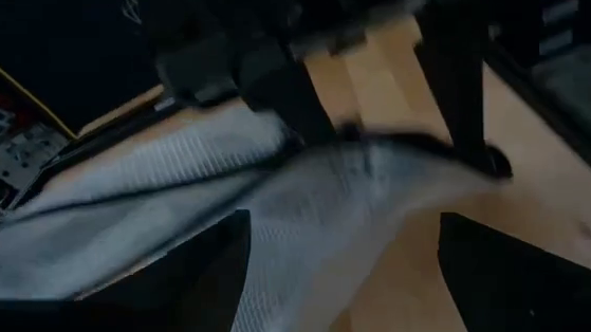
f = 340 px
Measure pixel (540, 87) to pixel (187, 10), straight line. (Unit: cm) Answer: ~25.8cm
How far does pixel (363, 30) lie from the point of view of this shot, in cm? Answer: Looks like 16.1cm.
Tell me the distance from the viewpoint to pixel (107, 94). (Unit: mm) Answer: Looks like 1325mm.
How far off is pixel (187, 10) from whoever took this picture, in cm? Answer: It's roughly 13.9cm from the lens.
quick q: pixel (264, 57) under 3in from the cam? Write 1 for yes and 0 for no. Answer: 0
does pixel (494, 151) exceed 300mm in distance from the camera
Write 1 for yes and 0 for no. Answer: 0
